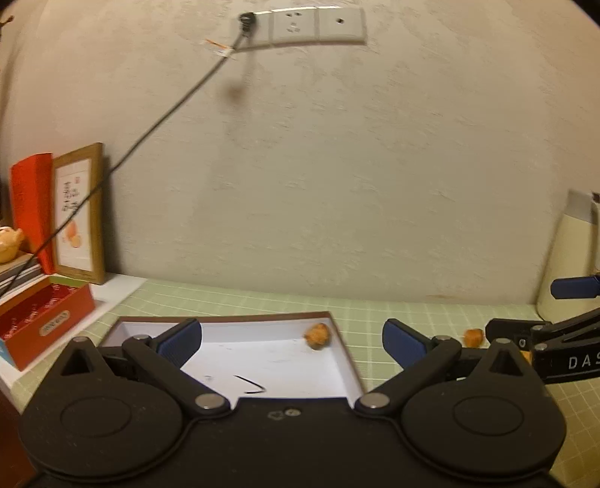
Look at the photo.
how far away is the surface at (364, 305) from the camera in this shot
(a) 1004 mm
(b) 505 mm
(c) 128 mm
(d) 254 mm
(b) 505 mm

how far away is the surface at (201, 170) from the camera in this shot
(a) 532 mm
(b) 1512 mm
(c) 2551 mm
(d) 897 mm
(a) 532 mm

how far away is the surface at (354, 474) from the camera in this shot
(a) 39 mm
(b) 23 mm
(a) 39 mm

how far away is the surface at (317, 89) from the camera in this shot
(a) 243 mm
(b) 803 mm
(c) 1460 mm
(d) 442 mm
(d) 442 mm

